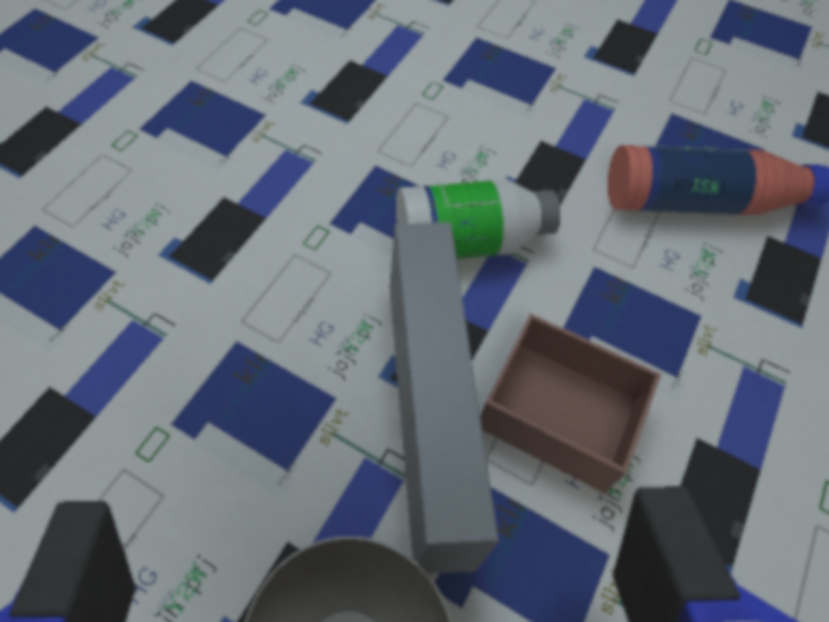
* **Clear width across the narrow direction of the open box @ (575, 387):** 2.4 inches
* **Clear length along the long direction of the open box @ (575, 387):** 3.0 inches
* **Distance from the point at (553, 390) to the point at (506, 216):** 4.5 inches
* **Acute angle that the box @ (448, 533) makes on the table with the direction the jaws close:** 88°
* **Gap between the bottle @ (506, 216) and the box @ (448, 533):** 0.2 inches
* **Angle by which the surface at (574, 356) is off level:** 89°
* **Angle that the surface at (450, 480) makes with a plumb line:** 90°
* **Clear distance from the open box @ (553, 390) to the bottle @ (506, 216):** 2.2 inches
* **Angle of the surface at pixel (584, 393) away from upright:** 90°
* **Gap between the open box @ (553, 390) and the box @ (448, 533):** 0.4 inches
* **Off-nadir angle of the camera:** 30°
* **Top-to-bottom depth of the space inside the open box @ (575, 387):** 1.4 inches
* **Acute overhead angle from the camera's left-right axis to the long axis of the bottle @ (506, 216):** 10°
